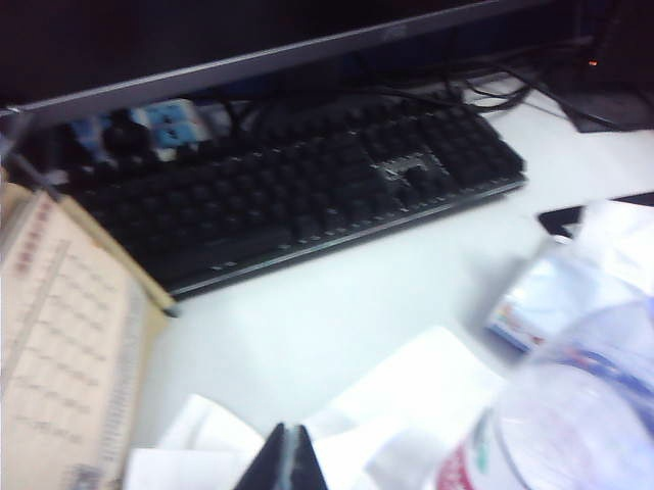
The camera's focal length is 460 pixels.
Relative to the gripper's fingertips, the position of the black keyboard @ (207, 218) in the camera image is higher.
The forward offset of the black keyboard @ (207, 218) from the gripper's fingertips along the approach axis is 10.4 inches.
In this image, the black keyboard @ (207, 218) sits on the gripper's left.
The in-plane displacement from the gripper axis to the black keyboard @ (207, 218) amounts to 3.7 inches left and 3.1 inches down.
